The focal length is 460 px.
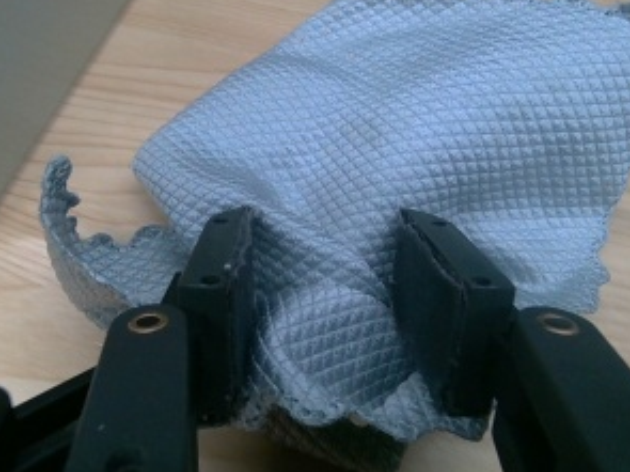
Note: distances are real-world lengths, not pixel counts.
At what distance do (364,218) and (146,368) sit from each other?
58 mm

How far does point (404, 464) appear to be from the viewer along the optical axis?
0.096m

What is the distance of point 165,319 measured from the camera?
0.225 ft

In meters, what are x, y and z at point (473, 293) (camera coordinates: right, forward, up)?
(0.024, 0.073, -0.009)

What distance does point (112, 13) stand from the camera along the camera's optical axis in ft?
0.532

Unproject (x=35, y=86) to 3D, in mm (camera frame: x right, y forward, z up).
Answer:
(-90, 143, 48)

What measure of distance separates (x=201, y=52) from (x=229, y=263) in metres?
0.110

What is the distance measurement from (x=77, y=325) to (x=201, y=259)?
0.054 meters

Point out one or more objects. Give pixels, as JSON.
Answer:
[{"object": "cloth", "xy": [434, 137]}]

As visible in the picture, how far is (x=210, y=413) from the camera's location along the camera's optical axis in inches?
2.91

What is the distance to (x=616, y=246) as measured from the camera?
0.459 feet

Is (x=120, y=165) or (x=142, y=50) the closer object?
(x=120, y=165)

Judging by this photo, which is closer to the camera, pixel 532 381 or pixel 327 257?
pixel 532 381

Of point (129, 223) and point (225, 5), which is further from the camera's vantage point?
point (225, 5)

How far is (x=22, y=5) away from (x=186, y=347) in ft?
0.536

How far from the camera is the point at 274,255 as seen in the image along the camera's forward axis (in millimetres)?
98

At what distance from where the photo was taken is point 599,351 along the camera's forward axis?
2.59 inches

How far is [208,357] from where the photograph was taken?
7.2 centimetres
